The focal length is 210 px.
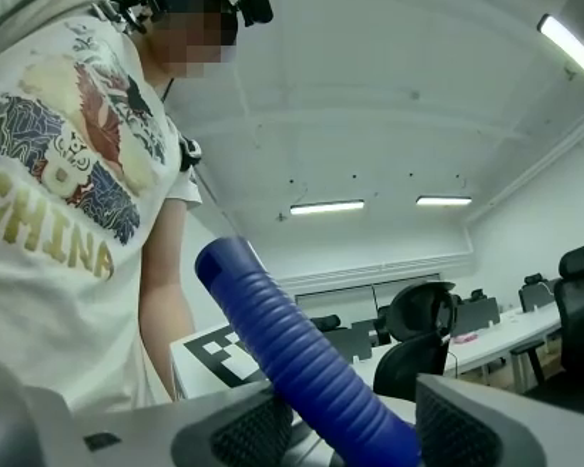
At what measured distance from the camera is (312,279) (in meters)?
4.631

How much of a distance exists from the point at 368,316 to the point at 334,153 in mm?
3519

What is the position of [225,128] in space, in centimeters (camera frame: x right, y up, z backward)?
(-91.4, 139.3, -290.9)

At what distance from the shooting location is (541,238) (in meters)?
2.239

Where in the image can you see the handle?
(305, 373)

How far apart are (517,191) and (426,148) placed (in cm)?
216.5

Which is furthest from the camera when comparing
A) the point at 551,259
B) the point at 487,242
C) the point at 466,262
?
the point at 466,262

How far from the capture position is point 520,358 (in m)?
1.037

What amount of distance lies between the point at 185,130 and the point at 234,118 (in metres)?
0.671

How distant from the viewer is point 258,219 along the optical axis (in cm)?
496.2

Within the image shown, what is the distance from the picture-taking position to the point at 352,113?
268.1 cm

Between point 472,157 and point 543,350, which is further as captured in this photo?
point 472,157

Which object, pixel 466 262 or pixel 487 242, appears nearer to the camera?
pixel 487 242

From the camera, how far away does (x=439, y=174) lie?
3.616 m

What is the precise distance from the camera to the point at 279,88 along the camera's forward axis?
8.033 ft

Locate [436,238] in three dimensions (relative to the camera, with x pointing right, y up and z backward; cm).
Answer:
(344.5, -0.5, -446.0)

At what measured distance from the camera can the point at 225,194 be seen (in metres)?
4.164

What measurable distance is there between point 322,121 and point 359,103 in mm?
539
